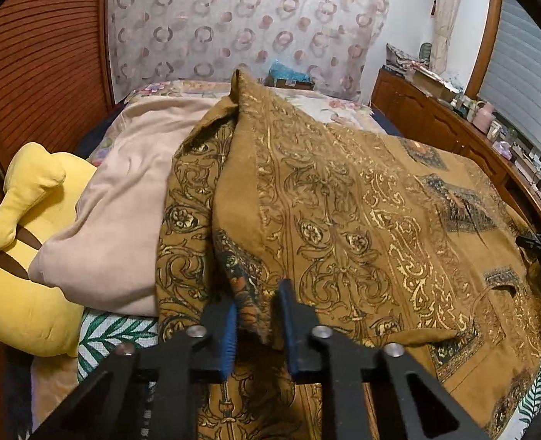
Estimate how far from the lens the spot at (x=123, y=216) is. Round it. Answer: 13 cm
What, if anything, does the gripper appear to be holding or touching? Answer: The gripper appears to be pinching a fold of the brown patterned fabric.
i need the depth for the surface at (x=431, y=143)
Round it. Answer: 137 cm
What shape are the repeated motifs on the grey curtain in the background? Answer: Rings, or roughly circular
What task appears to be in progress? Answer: The gripper appears to be handling a large piece of fabric on a bed, possibly to fold or spread it.
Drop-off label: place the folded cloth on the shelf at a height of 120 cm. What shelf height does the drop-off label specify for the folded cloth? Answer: 120 cm
